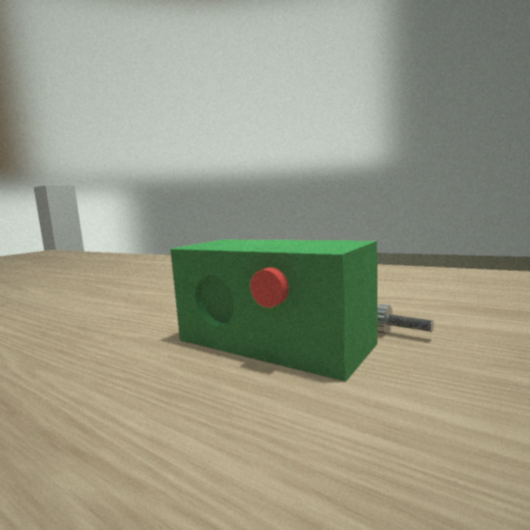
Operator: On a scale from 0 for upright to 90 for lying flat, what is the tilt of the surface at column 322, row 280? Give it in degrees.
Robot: 0°
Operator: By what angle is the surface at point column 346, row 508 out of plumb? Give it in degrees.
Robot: 90°
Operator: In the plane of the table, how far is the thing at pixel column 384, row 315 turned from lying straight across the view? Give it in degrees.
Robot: 37°
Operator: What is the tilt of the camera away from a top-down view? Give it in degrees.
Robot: 80°
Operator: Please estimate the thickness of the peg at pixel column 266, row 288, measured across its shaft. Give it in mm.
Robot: 25 mm
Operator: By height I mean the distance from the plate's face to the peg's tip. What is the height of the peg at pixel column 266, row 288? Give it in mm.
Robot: 8 mm
